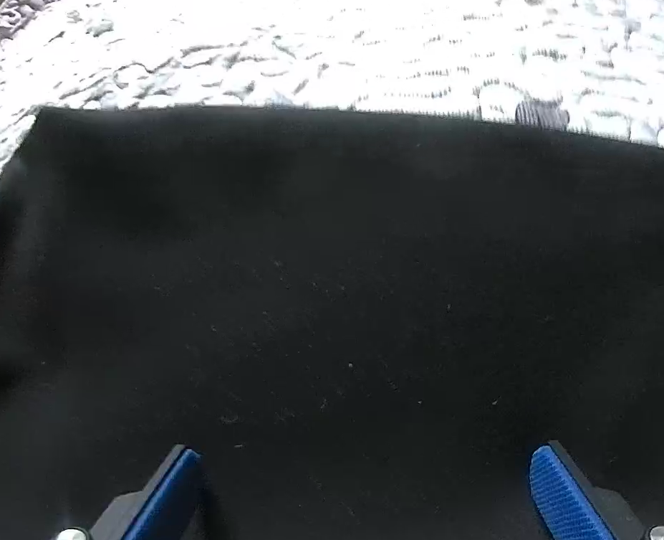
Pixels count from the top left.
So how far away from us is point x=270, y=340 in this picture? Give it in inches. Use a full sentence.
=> Along the camera's viewing axis, point x=270, y=340 is 4.8 inches out.
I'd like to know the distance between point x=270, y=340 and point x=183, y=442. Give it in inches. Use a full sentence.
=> Measured point to point, point x=270, y=340 and point x=183, y=442 are 1.5 inches apart.
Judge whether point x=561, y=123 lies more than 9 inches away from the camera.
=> No
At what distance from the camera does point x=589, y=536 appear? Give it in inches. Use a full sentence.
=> The image puts point x=589, y=536 at a depth of 2.6 inches.
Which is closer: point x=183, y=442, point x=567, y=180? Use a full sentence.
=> For point x=183, y=442 versus point x=567, y=180, closer to the camera is point x=183, y=442.
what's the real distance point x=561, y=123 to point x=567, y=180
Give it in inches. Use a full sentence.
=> Point x=561, y=123 and point x=567, y=180 sit about 1.8 inches from each other.
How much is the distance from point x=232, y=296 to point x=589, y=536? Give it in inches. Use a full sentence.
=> The segment joining point x=232, y=296 and point x=589, y=536 has a length of 4.4 inches.
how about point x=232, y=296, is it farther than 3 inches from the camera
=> Yes
